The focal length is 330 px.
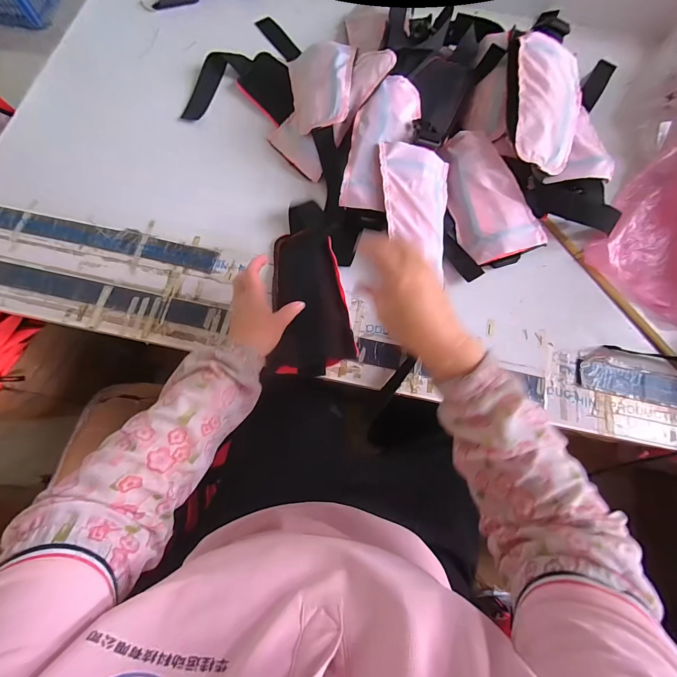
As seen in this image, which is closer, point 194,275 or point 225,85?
point 194,275

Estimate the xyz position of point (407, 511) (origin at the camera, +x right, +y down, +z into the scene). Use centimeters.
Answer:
(10.9, 27.4, 51.6)

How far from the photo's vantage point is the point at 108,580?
24.2cm

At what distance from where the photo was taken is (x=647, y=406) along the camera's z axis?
49.6 cm

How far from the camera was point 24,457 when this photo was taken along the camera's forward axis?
1413mm

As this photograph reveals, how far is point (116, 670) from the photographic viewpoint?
0.178 meters

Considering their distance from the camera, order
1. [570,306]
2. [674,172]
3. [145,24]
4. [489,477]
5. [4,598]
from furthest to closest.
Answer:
1. [145,24]
2. [674,172]
3. [570,306]
4. [489,477]
5. [4,598]

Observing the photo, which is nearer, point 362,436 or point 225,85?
point 362,436

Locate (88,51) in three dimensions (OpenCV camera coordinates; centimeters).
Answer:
(-50.1, -57.6, 65.3)

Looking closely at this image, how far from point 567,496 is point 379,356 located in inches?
10.99

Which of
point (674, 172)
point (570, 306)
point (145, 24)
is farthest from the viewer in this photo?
point (145, 24)

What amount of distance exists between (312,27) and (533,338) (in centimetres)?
80.9

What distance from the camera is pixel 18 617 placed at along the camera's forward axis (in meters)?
0.192

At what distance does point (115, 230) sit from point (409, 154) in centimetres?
50.8

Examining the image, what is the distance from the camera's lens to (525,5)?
29.76 inches

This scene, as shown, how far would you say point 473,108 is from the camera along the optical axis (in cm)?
59.7

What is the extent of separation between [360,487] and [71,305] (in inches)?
21.66

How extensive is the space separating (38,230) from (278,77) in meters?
0.515

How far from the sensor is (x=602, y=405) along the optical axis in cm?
49.2

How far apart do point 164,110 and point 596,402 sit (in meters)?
0.909

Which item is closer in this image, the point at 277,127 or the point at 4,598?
the point at 4,598

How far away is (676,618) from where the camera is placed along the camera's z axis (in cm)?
103.4

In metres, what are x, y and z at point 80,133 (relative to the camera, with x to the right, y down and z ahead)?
(-0.463, -0.369, 0.585)
